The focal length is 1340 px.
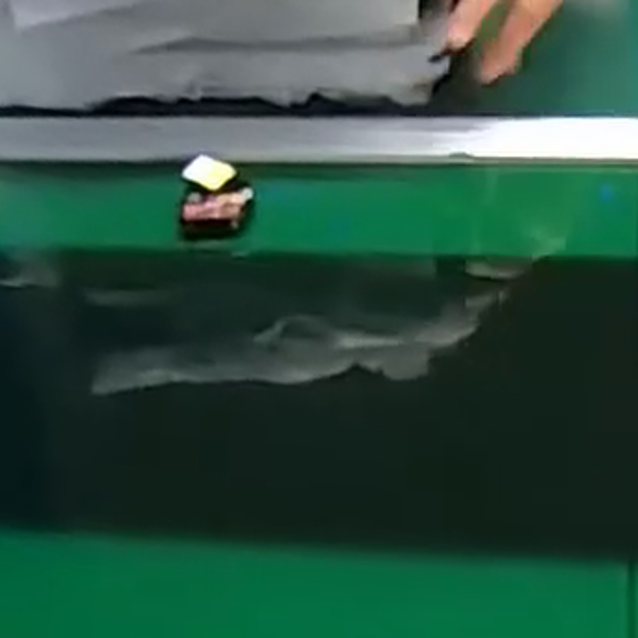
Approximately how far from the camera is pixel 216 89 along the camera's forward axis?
796mm

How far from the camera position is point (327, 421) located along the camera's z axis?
163.8 cm

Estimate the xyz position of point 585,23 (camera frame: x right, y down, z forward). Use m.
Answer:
(0.189, -0.210, 0.937)

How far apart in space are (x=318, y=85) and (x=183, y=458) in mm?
921

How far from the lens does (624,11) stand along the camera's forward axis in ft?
3.040

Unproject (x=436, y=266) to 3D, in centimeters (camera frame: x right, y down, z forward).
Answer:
(7.1, -3.2, 80.7)

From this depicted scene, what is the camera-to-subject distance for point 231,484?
1673mm

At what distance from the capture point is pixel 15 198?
846 mm

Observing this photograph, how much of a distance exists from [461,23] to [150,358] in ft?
1.017

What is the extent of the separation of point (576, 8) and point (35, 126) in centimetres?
40.0

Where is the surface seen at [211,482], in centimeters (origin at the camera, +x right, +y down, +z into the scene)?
(-13.1, 20.0, 166.5)

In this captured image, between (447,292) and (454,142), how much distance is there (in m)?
0.105

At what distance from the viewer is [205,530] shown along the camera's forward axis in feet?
5.516

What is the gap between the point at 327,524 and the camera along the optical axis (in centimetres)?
169.1

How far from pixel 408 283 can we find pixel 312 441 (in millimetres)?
862

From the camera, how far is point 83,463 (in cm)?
164.5

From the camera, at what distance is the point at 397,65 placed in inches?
30.33
